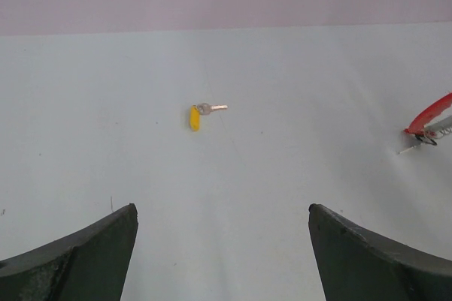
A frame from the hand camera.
- Would the gripper have to move left or right to meet the yellow key located at 194,118?
- left
- What's the remaining forward stroke to the yellow key located at 194,118? Measure in m.
- about 0.307 m
